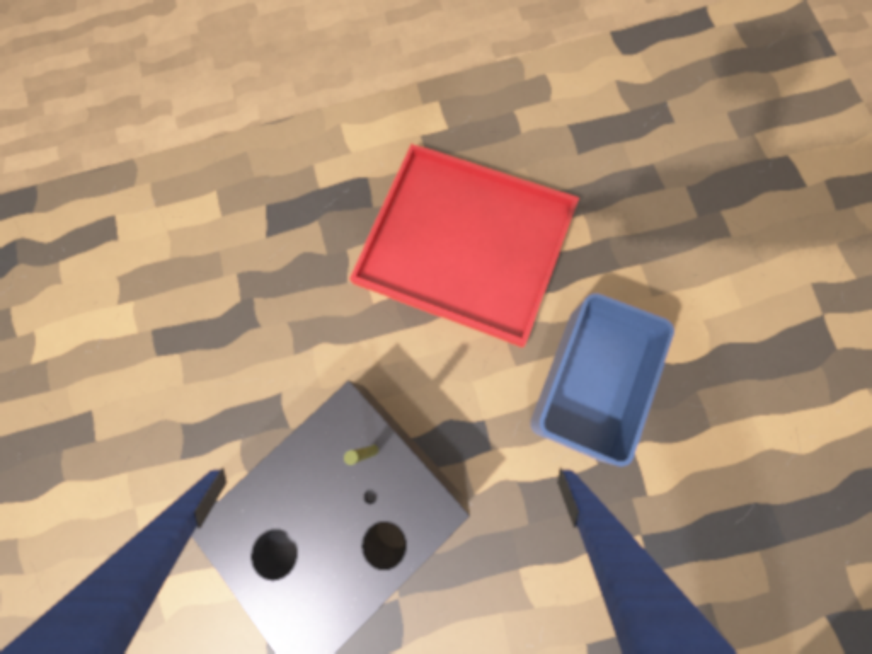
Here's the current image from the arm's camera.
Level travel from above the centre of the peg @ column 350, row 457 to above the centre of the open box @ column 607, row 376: 188 millimetres
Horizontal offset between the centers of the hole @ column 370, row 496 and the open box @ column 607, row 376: 201 millimetres
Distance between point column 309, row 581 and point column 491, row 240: 316 millimetres
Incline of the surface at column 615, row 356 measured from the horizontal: 0 deg
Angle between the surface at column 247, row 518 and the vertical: 90 deg
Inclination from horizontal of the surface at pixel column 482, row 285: 0 deg
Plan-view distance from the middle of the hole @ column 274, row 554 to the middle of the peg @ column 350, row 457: 101 millimetres
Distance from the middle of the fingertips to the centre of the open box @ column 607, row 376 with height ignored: 141 millimetres
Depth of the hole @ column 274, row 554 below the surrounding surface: 29 millimetres
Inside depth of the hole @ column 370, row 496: 9 millimetres
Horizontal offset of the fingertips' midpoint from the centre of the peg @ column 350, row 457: 48 millimetres
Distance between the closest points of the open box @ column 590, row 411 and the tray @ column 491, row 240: 29 millimetres
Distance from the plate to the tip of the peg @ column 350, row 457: 70 millimetres
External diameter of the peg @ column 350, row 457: 8 millimetres
